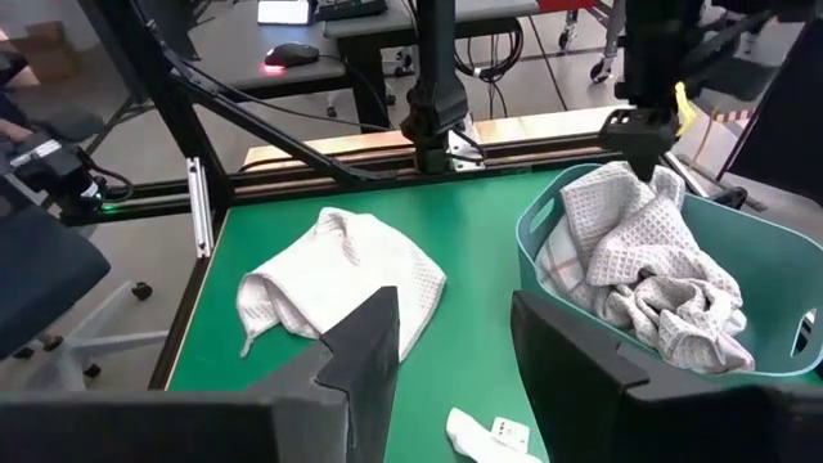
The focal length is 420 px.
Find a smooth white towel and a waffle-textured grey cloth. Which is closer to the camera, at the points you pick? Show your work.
Smooth white towel: pixel (352, 256), depth ≈ 56.5 cm
Waffle-textured grey cloth: pixel (656, 288), depth ≈ 40.0 cm
Comparison: 40.0 < 56.5
Closer to the camera: waffle-textured grey cloth
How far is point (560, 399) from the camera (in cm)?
7.7
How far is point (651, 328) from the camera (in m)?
0.380
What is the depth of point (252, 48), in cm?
106.1
